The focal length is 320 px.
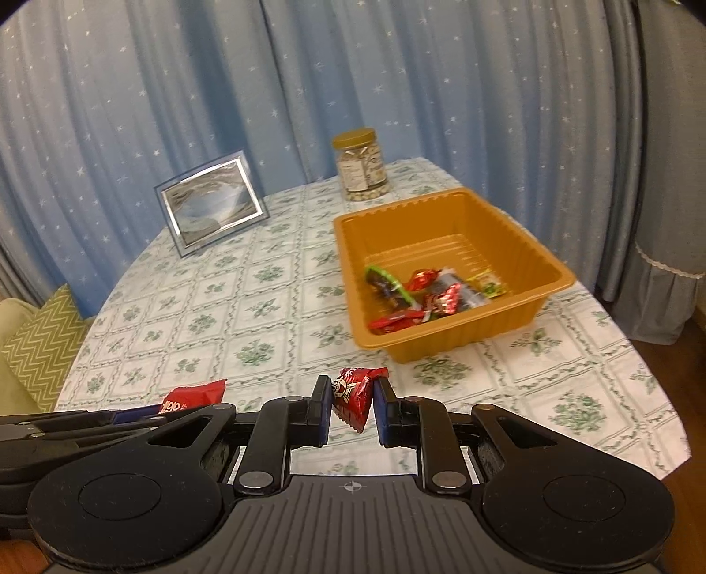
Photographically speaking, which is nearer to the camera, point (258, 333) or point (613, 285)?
point (258, 333)

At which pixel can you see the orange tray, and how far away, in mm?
(463, 340), 309 mm

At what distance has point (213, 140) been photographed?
2.675ft

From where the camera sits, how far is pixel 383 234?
481 mm

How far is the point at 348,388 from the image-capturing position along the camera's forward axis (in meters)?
0.14

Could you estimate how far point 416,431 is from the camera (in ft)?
0.30

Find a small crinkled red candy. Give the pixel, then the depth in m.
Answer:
(353, 393), 0.133 m

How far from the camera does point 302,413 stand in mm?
94

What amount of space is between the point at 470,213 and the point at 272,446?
0.46 meters

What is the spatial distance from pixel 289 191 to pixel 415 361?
2.273ft

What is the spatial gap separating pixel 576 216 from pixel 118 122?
1667mm

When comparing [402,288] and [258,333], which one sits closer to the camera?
[402,288]

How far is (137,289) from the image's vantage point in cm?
61.3

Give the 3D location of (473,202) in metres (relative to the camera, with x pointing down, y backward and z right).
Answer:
(-0.147, -0.434, 0.173)

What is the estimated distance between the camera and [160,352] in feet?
1.41

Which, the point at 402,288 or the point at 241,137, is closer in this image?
the point at 402,288

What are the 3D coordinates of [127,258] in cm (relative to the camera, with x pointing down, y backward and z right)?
(-16.9, -97.2, -80.0)

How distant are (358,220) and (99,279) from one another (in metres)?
1.18

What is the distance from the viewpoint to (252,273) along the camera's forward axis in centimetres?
53.4
